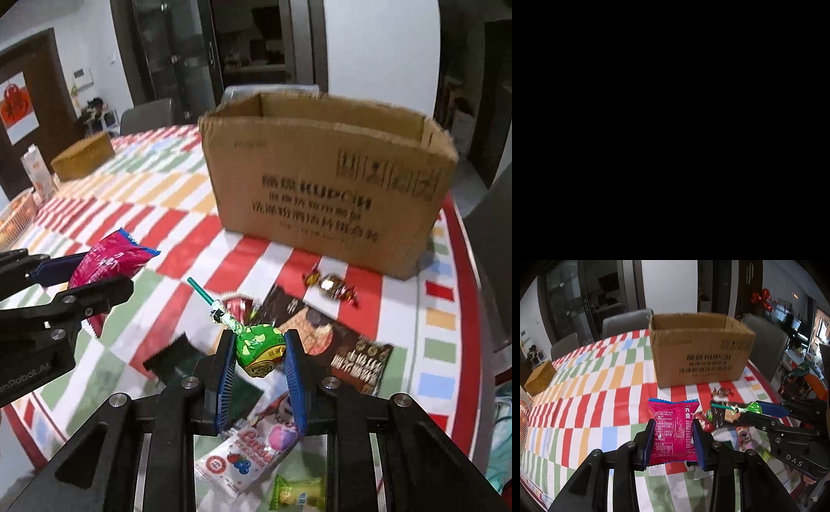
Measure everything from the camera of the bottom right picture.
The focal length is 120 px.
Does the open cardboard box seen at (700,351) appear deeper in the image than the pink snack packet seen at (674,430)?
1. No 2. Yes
2
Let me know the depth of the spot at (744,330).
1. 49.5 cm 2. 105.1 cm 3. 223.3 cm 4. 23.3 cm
4
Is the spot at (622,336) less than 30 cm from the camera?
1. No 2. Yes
1
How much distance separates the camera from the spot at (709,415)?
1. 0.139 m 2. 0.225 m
2
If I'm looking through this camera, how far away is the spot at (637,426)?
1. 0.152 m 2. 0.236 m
2
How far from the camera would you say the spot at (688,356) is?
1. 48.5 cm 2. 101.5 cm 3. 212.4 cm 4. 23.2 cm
4
